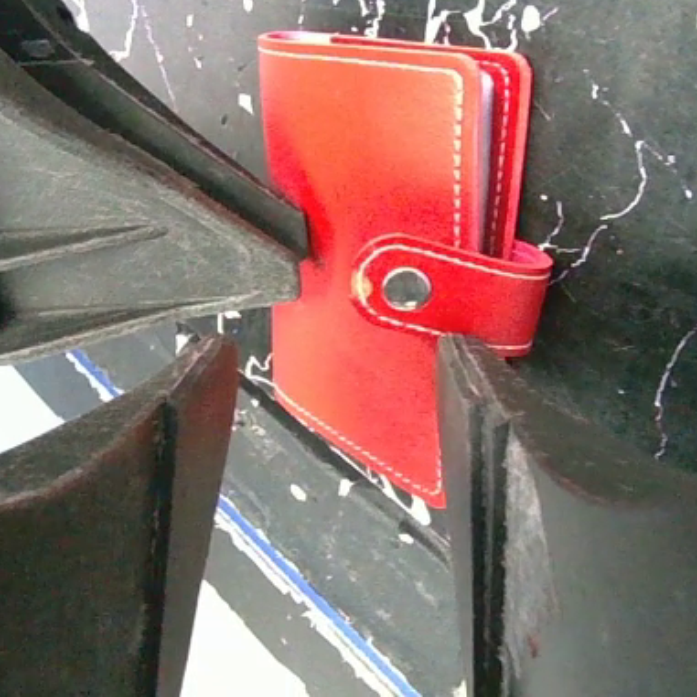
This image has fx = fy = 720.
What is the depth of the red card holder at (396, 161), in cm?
16.7
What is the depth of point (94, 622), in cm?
6.7
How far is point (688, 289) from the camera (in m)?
0.140
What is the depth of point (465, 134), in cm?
14.1
